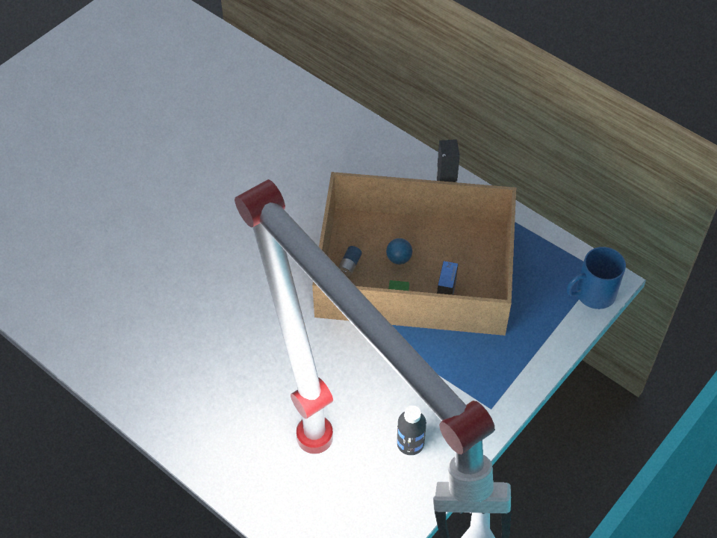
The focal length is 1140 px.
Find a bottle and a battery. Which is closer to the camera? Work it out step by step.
Bottle: pixel (411, 431), depth ≈ 213.9 cm
Battery: pixel (349, 260), depth ≈ 243.9 cm
Depths: 213.9 < 243.9
Closer: bottle
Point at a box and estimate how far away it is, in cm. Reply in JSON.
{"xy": [447, 278], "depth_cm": 237.2}
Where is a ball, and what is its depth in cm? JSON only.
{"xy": [399, 251], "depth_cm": 242.9}
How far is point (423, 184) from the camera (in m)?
2.458
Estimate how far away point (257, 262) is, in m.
2.481
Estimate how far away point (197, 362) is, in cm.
233.6
